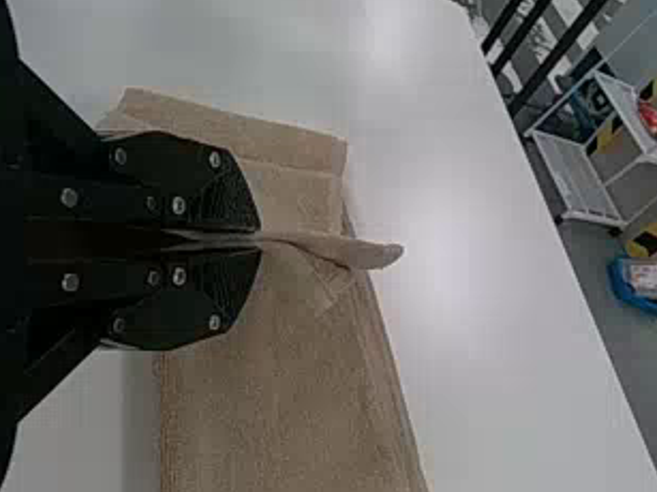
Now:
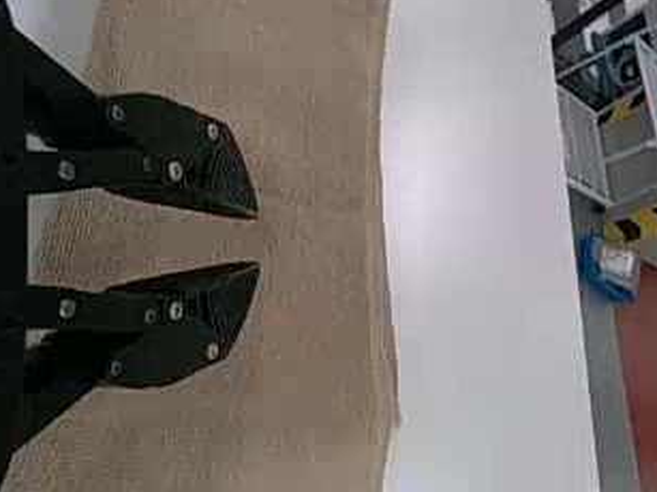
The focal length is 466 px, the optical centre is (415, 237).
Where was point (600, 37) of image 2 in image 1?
[564, 78]
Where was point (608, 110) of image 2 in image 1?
[593, 139]
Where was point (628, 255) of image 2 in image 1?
[656, 267]
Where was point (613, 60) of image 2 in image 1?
[582, 95]
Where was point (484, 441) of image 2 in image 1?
[543, 459]
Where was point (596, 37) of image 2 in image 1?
[560, 79]
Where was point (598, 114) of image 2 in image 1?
[584, 146]
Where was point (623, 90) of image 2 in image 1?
[601, 118]
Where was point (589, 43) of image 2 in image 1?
[556, 86]
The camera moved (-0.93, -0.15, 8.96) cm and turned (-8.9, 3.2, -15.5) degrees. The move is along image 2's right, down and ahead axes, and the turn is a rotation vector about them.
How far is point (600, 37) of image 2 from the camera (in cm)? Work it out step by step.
Same point in image 1: (564, 78)
Lens distortion: small
With the camera's turn undone = (564, 78) rotated by (8.9, -3.2, 15.5) degrees = (592, 42)
Disparity in x = 592 - 600 = -8 px, too small to triangulate
Depth ≈ 260.1 cm
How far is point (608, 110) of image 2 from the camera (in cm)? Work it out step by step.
Same point in image 1: (593, 139)
Lens distortion: small
With the camera's turn undone = (593, 139) rotated by (8.9, -3.2, 15.5) degrees = (600, 114)
Disparity in x = 600 - 608 = -8 px, too small to triangulate
Depth ≈ 238.8 cm
